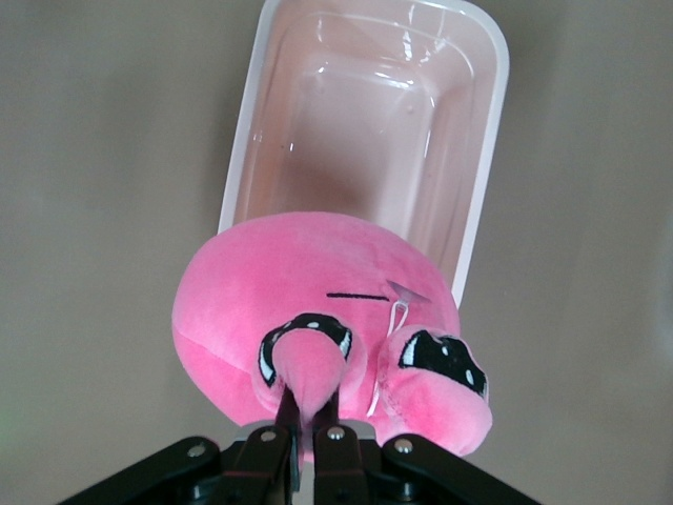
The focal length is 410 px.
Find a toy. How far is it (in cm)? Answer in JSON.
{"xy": [315, 304], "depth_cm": 20.0}
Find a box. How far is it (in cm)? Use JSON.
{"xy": [363, 126], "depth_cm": 50.9}
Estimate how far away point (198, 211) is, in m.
0.507
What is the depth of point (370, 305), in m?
0.199
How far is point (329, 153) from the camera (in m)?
0.509
